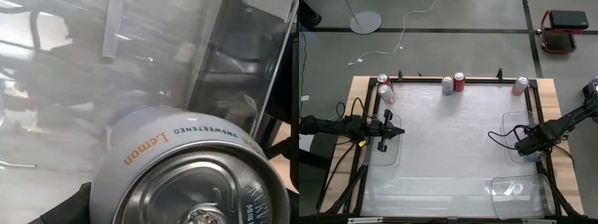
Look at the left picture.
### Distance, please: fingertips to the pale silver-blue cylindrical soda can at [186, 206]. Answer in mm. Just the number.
28

